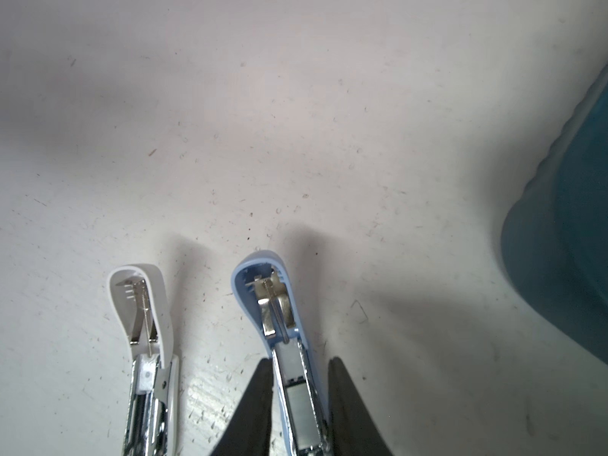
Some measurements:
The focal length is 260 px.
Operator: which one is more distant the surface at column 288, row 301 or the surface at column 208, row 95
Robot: The surface at column 208, row 95
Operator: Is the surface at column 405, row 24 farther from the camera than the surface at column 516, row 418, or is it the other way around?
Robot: The surface at column 405, row 24
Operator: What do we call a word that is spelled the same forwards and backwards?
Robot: It is called a palindrome.
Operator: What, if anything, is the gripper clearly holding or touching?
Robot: Nothing clearly; its fingers are around a stapler
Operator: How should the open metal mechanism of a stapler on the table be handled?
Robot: Hold it by its plastic body and keep clear of the metal parts that could pinch or bend.
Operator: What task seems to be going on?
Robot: Possibly picking up a stapler
